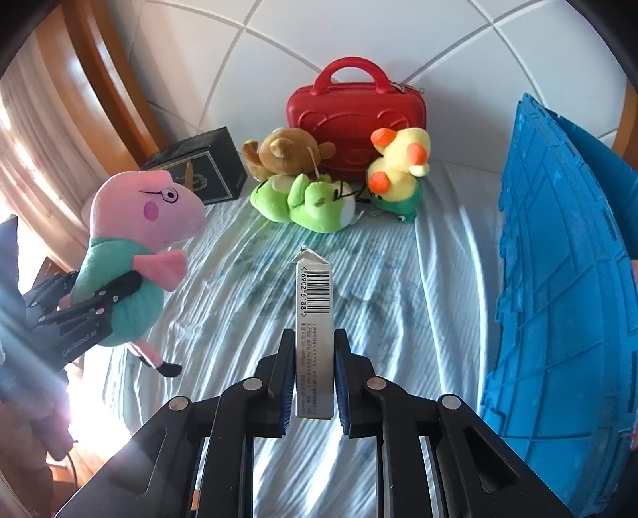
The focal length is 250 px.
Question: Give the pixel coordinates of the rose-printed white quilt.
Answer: not in view

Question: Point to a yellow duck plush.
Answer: (x=399, y=167)

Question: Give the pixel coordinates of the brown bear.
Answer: (x=287, y=153)

